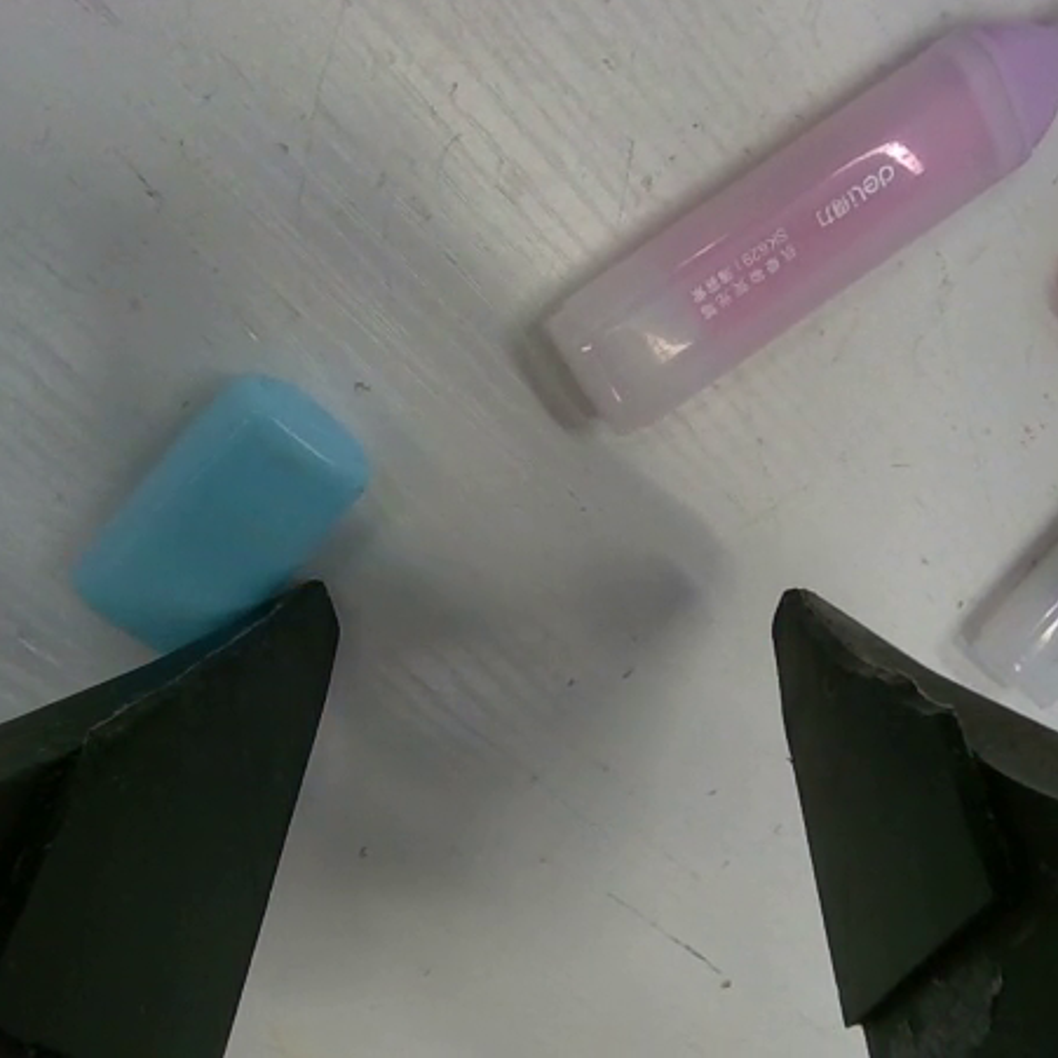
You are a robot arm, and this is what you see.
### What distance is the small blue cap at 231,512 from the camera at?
around 0.129 m

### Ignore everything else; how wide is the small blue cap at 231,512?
around 0.025 m

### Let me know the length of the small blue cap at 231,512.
around 0.044 m

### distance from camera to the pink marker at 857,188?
around 0.134 m

